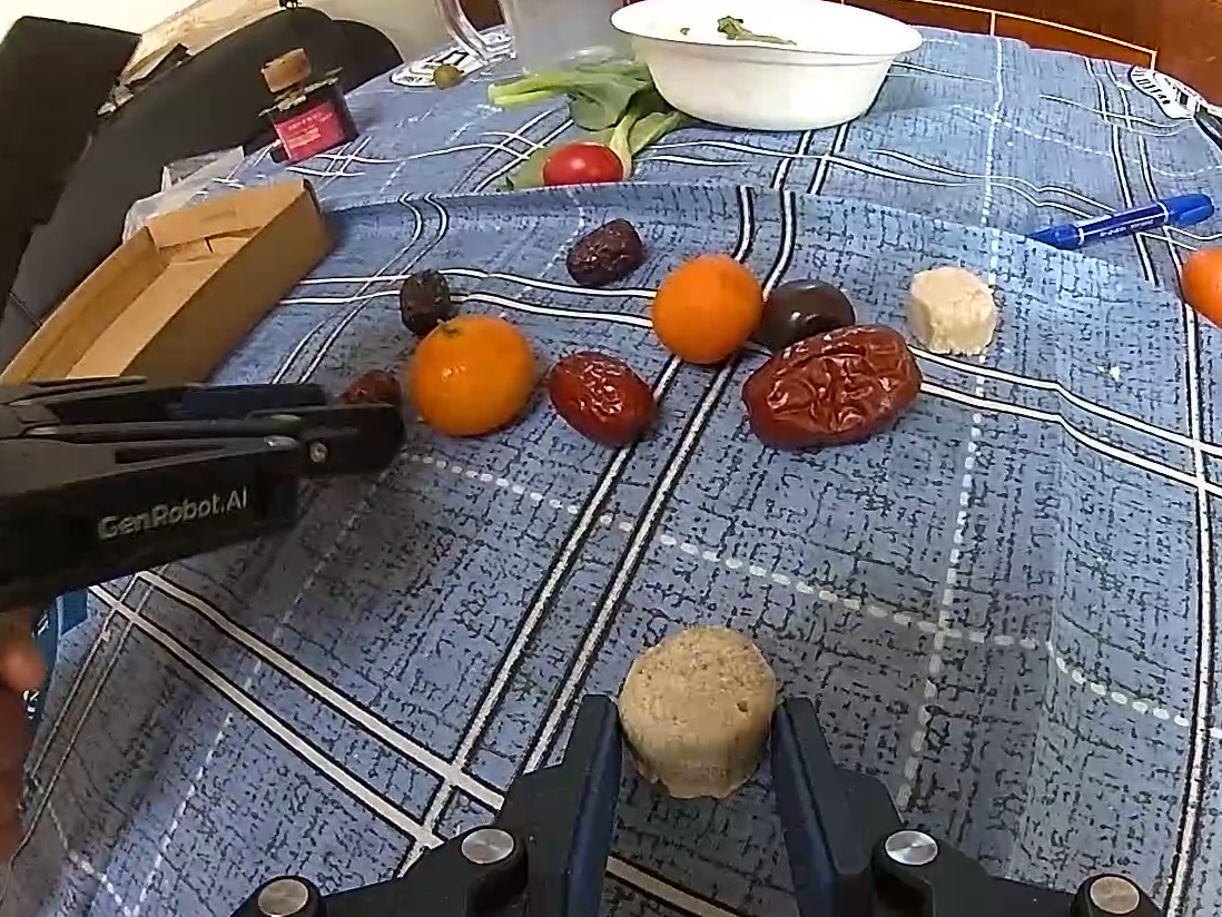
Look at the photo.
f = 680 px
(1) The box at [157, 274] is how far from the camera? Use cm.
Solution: 33.3
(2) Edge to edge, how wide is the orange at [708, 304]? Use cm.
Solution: 3.1
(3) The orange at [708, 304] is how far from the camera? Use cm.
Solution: 17.3
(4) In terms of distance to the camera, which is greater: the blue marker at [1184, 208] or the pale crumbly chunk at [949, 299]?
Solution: blue marker
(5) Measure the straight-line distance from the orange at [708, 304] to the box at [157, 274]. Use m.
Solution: 0.415
